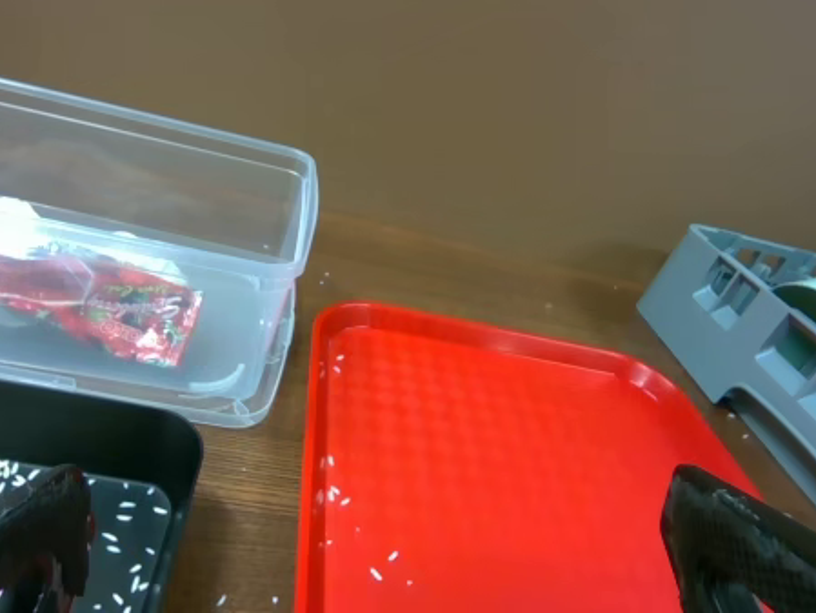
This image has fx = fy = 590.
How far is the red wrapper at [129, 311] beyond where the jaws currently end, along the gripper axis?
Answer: Roughly 19.0 centimetres ahead of the tips.
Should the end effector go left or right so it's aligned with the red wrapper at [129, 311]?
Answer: My answer: left.
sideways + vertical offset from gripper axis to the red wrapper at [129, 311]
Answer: Move 12.7 centimetres left and 7.0 centimetres down.
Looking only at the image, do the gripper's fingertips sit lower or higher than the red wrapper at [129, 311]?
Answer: In the image, the gripper's fingertips appear lower than the red wrapper at [129, 311].
